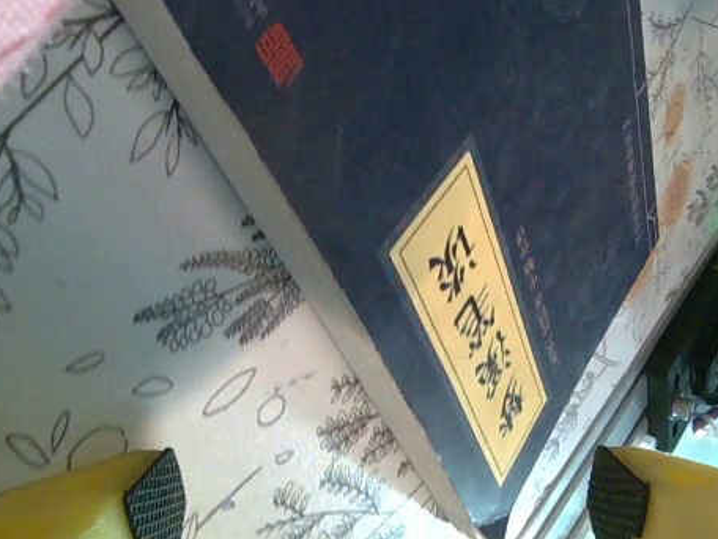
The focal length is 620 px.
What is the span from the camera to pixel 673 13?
205 millimetres

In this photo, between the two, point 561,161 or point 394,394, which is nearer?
point 394,394

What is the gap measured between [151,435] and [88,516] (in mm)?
26

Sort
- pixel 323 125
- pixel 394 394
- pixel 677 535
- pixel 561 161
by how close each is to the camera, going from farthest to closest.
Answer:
pixel 561 161
pixel 394 394
pixel 323 125
pixel 677 535

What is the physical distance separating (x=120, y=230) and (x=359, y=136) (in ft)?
0.131

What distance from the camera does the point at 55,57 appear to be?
74 mm

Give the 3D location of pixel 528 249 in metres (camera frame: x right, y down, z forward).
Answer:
(0.042, -0.005, 0.150)

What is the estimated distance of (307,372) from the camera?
119 millimetres

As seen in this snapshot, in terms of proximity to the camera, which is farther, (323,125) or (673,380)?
(673,380)

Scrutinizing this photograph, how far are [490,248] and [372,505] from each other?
0.067 m

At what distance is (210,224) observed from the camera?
0.313 ft

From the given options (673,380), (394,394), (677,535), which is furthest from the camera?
(673,380)

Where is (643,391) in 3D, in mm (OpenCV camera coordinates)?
(133, 57, 283)

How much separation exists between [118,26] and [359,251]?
0.050m

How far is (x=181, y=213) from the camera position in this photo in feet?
0.300

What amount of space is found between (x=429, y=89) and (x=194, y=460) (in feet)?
0.252

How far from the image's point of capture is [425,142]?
0.113 m

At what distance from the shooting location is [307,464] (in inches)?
4.95

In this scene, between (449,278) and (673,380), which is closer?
(449,278)

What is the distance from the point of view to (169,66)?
0.081 metres

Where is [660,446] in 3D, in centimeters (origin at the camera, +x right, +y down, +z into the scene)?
(15.2, 8.9, 30.6)

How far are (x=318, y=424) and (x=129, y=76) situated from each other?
7.6 centimetres

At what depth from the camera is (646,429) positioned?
0.303 metres
